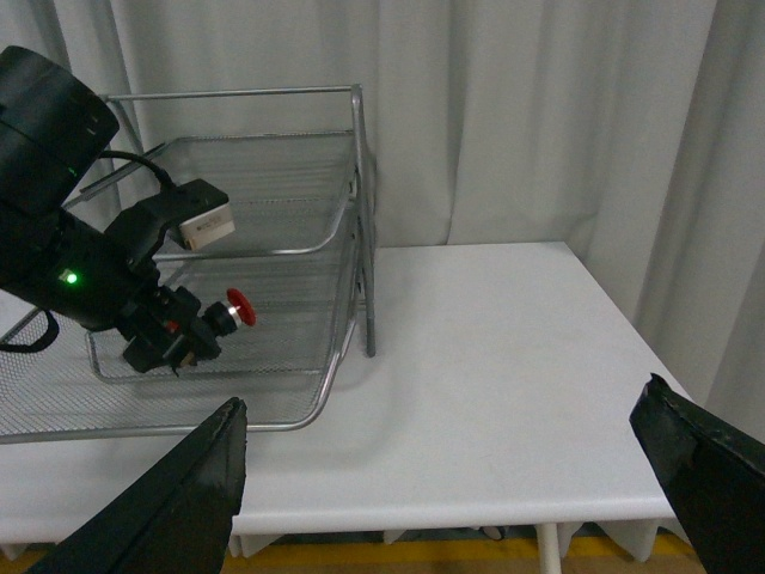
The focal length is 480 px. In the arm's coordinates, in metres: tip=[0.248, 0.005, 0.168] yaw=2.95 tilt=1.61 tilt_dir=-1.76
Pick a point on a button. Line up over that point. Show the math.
Button: at (242, 309)
Where the gripper would land: below the picture
Offset right in the picture ≈ -0.132 m
Offset up in the picture ≈ 0.269 m
Picture right, in the arm's axes = (cos(yaw), sin(yaw)) = (cos(2.95), sin(2.95)) = (-0.982, 0.190)
Picture up, in the arm's axes = (-sin(yaw), cos(yaw)) = (-0.190, -0.982)
Move = offset right × picture right + offset up × picture up = -0.132 × (-0.982, 0.190) + 0.269 × (-0.190, -0.982) = (0.079, -0.289) m
Target = tip + move = (0.248, 0.005) + (0.079, -0.289) = (0.327, -0.284) m
Distance to move = √(0.079² + (-0.289)²) = 0.300 m
Lined up to begin with (within 0.02 m)? 0.300 ≥ 0.02, so no
